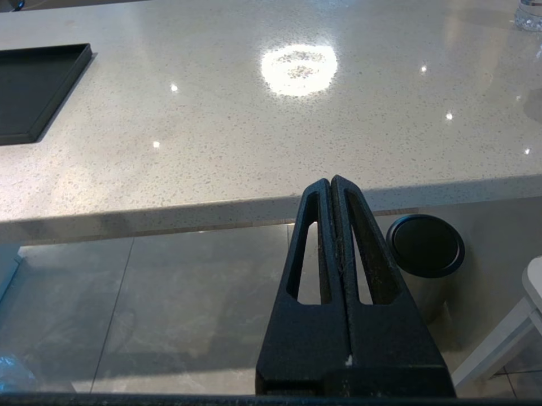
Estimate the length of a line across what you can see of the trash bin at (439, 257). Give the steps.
True size ~ 16.4 cm
Endpoints: (408, 273), (464, 246)
Size in pixels = sqrt((464 - 408)**2 + (273 - 246)**2) = 62 px
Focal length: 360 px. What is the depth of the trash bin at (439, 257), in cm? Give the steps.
Depth = focal length * true size / size in pixels = 360 * 16.4 / 62 = 95.2 cm
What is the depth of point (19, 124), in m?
0.47
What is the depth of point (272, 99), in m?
0.49
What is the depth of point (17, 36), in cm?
66.3
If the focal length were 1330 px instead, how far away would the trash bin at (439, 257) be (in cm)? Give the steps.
Depth = focal length * true size / size in pixels = 1330 * 16.4 / 62 = 351.8 cm
